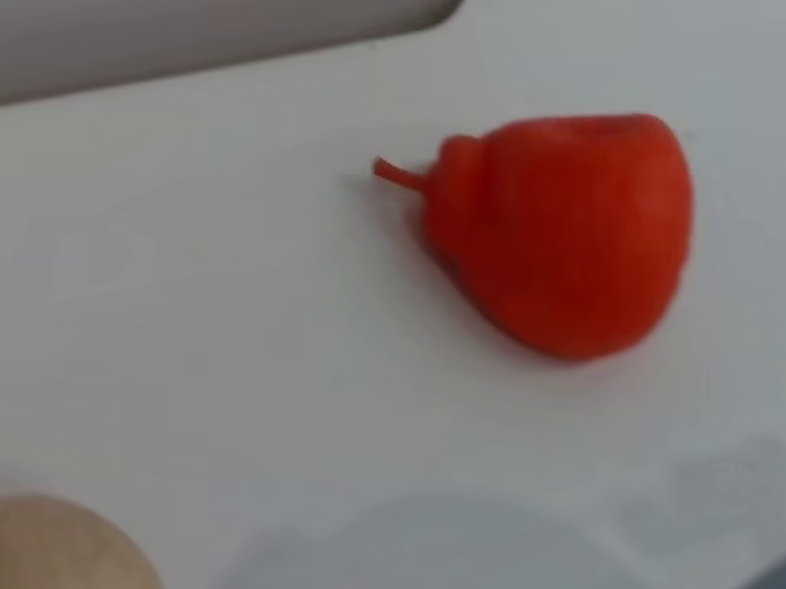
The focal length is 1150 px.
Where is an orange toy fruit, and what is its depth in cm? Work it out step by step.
Location: (559, 216)
Edge pixels: (449, 264), (692, 208)
Size in the image = sqrt((692 - 449)^2 + (264 - 208)^2) = 249 px
Physical size: about 7.6 cm
Depth = focal length * physical size / size in the image = 1150 * 7.6 / 249 = 35.1 cm
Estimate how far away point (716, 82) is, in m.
0.490
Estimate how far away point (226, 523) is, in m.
0.304
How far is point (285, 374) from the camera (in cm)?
33.6
